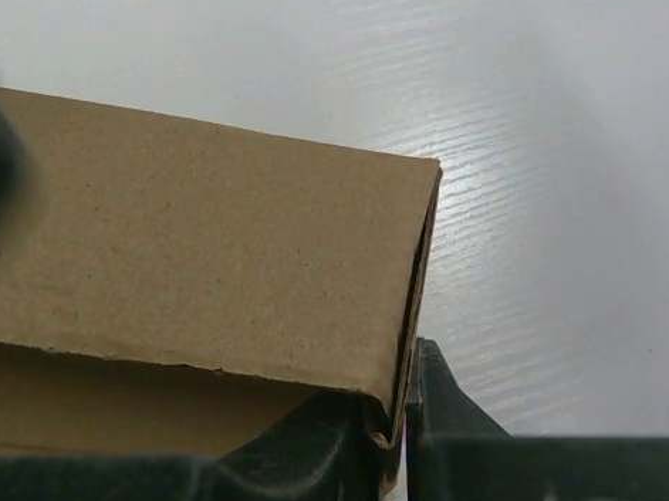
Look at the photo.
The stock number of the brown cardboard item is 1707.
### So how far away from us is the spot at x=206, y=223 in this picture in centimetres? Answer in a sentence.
That's 10.5 cm.

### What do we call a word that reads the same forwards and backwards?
A word that reads the same in both directions is called a palindrome.

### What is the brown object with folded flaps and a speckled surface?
A cardboard box

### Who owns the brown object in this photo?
The photo doesn't show that

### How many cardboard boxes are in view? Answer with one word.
One

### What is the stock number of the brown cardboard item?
1707

